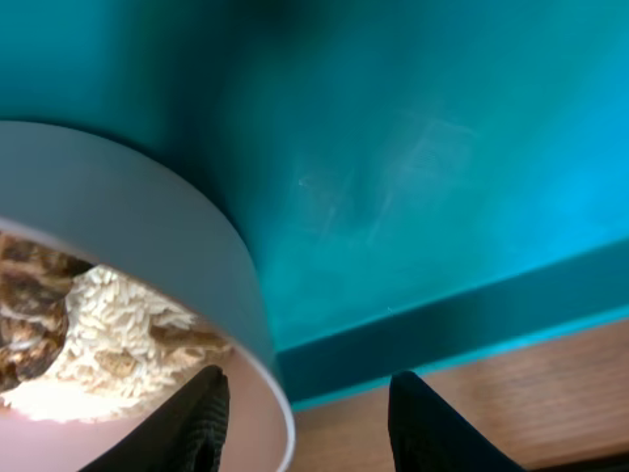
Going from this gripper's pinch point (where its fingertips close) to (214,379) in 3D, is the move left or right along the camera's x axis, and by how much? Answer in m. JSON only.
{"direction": "left", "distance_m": 0.018}

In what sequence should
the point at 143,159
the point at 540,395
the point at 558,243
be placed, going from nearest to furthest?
the point at 143,159 < the point at 558,243 < the point at 540,395

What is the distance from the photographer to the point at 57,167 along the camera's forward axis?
0.070 m

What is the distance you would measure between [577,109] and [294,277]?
8.3 centimetres

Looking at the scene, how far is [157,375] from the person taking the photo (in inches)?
4.86

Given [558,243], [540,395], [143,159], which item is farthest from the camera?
[540,395]

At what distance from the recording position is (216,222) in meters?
0.093

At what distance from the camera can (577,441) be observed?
200 millimetres

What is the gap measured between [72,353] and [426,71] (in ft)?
0.376

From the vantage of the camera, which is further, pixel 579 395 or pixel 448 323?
pixel 579 395

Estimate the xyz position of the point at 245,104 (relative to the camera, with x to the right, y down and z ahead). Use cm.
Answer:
(-1.5, -2.9, 9.4)

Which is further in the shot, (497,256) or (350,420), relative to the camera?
(350,420)

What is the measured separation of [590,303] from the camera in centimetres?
11.9

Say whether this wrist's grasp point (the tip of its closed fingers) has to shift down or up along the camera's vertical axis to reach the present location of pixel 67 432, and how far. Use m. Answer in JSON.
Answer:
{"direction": "down", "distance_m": 0.028}

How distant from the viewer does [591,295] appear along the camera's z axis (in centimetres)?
11.9

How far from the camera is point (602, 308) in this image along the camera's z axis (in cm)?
11.7

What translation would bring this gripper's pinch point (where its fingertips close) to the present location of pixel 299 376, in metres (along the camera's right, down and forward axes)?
(-0.003, 0.014, 0.049)

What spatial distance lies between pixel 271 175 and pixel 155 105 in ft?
0.100

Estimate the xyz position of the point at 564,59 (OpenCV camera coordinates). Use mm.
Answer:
(52, -37, 89)

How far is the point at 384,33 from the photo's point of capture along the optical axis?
0.085 m

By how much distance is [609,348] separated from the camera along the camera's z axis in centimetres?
15.6

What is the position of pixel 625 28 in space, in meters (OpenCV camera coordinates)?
(0.062, -0.042, 0.085)

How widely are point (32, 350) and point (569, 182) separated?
0.135 meters

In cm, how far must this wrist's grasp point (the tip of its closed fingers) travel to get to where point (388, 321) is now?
5.0

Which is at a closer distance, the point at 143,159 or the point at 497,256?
the point at 143,159

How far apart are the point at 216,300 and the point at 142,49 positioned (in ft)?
0.181

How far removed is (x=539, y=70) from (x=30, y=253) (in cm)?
10.8
